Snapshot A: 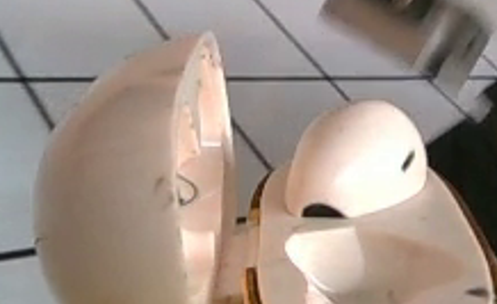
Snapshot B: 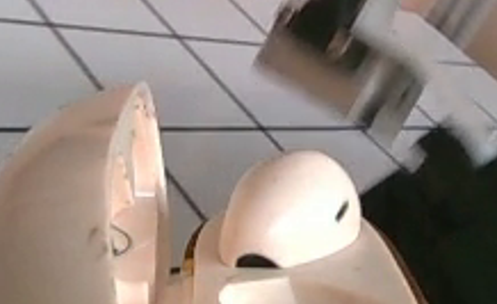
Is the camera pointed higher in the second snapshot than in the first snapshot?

yes

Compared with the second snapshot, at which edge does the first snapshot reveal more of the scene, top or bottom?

bottom

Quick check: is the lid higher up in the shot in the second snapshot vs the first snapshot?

no

